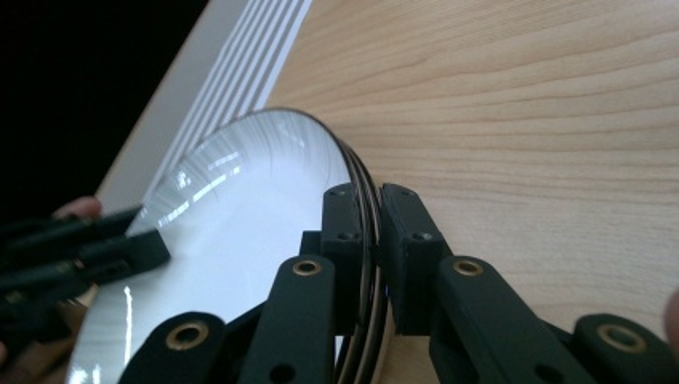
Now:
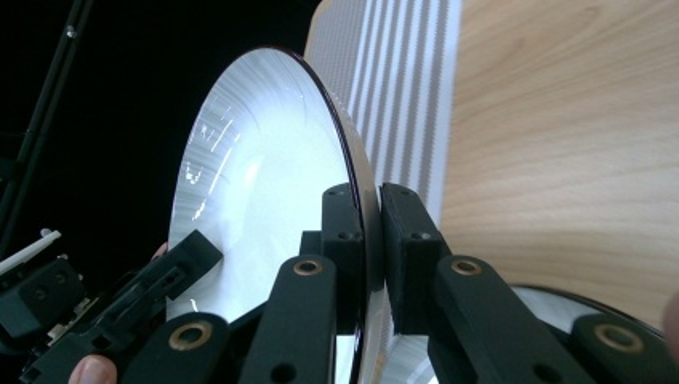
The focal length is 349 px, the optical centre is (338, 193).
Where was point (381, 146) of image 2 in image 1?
[237, 74]
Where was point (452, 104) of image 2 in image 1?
[294, 40]
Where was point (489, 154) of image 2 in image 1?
[303, 72]
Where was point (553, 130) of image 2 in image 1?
[344, 52]
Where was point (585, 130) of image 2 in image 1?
[360, 50]
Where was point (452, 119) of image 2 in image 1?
[290, 50]
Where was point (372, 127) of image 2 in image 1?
[236, 60]
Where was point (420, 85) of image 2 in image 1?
[279, 27]
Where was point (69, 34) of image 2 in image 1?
out of view
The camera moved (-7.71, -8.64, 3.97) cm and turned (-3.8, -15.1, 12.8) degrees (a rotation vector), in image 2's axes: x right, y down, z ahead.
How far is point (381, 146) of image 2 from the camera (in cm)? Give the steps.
Match in image 1: (237, 74)
Lens distortion: small
Corrected for the turn = (237, 74) rotated by (3.8, 15.1, -12.8) degrees = (304, 69)
Shift in x = 304 - 381 = -77 px
Pixels from centre = 304 - 338 = -34 px
Depth = (focal length · move right - pixels from centre · move ahead) / shift = (349 · (-7.71) - (-34) · 3.97) / (-77) = (-2690.79 - (-134.98)) / (-77) = -2555.81 / (-77) = 33.2 cm
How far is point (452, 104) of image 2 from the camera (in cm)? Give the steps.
Match in image 1: (294, 40)
Lens distortion: small
Corrected for the turn = (294, 40) rotated by (3.8, 15.1, -12.8) degrees = (350, 17)
Shift in x = 350 - 452 = -102 px
Pixels from centre = 350 - 338 = 12 px
Depth = (focal length · move right - pixels from centre · move ahead) / shift = (349 · (-7.71) - 12 · 3.97) / (-102) = (-2690.79 - 47.64) / (-102) = -2738.43 / (-102) = 26.8 cm
